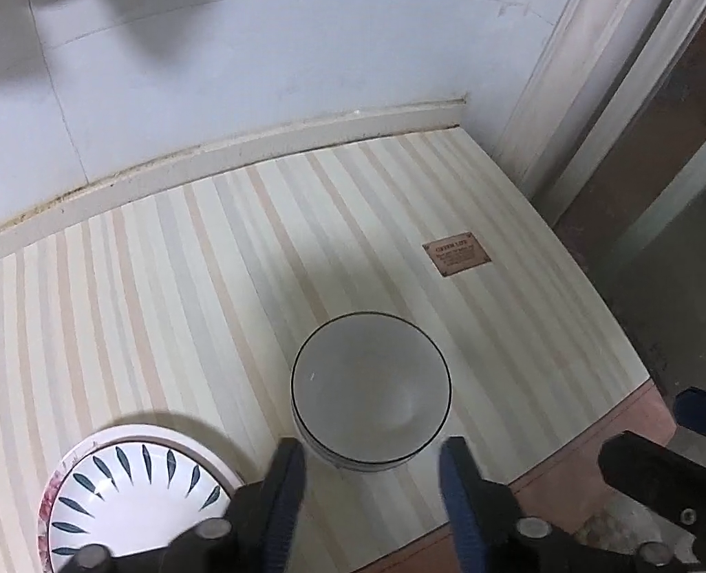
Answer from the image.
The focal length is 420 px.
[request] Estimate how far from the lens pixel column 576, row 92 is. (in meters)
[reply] 0.464
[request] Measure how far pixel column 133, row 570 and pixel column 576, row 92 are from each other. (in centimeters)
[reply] 61.7
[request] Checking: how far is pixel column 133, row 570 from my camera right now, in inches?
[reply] 2.3
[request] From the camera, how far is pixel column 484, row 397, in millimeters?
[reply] 403
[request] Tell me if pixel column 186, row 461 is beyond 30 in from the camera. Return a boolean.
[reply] False
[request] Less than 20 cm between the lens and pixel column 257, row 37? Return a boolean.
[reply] False
